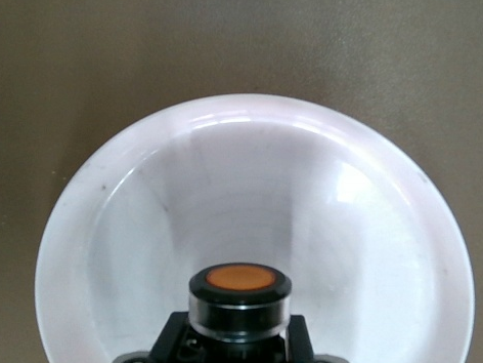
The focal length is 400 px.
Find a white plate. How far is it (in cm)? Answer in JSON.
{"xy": [278, 182], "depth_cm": 16.8}
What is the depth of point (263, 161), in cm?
16.6
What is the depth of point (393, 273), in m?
0.174
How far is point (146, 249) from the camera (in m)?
0.178
